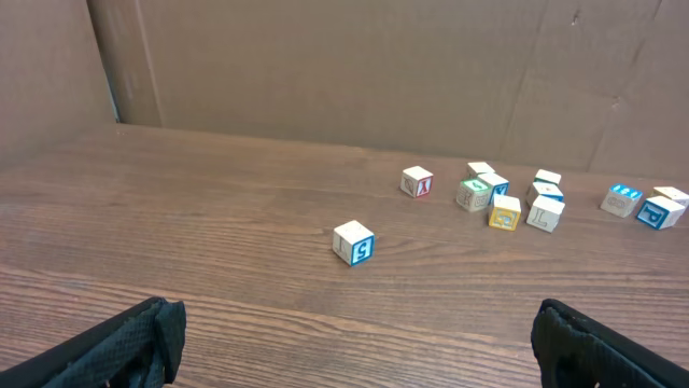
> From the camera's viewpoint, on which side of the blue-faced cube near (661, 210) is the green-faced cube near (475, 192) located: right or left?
left
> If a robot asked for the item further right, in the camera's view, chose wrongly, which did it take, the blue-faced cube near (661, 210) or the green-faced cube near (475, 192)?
the green-faced cube
